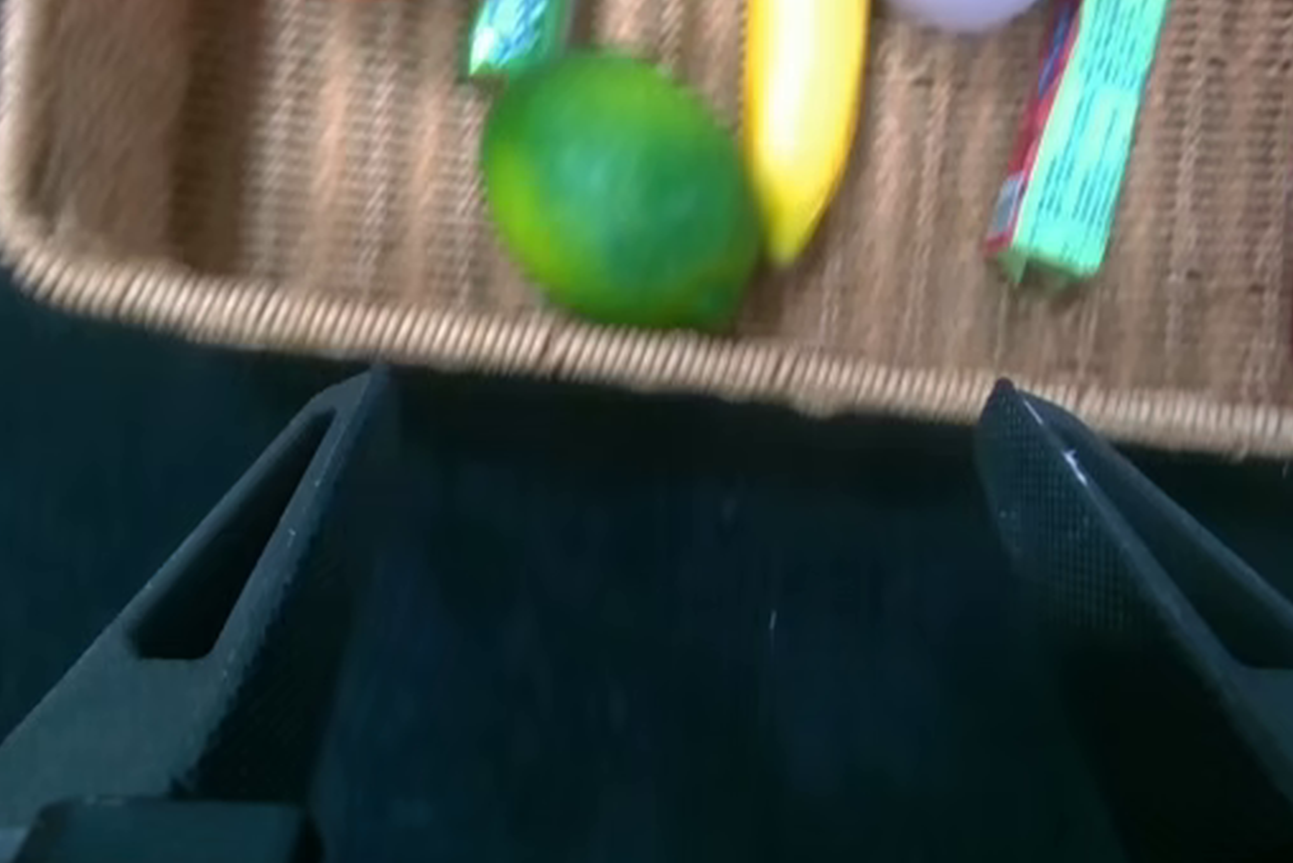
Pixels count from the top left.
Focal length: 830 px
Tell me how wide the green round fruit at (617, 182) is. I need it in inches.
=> Approx. 2.6 in.
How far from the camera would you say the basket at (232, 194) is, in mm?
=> Approx. 252 mm.
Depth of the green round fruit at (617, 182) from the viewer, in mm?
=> Approx. 192 mm.
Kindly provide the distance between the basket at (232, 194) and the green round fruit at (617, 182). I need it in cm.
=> Approx. 13.4 cm.
